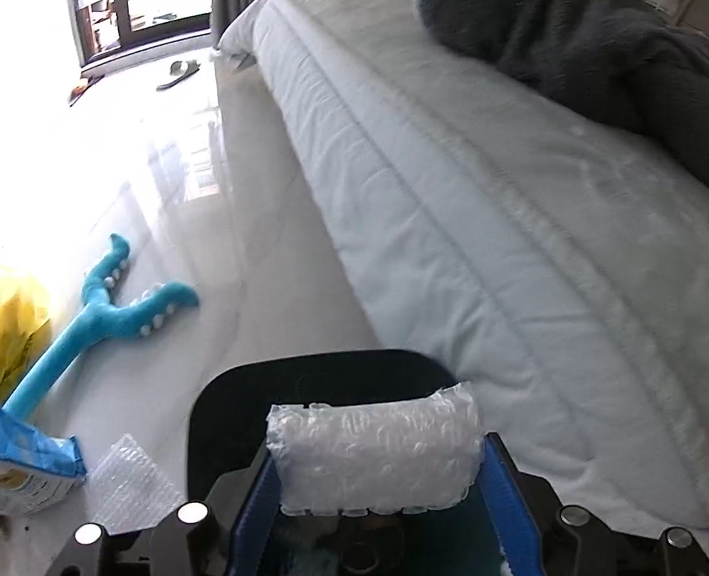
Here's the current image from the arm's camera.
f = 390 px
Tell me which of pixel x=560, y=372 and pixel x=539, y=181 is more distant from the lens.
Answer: pixel x=539, y=181
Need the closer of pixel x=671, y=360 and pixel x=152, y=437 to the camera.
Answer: pixel x=671, y=360
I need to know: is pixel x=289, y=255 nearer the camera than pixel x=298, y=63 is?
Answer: no
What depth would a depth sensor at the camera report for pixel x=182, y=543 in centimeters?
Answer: around 5.9 centimeters
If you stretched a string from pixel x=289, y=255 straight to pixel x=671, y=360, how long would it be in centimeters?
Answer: around 67.5 centimeters
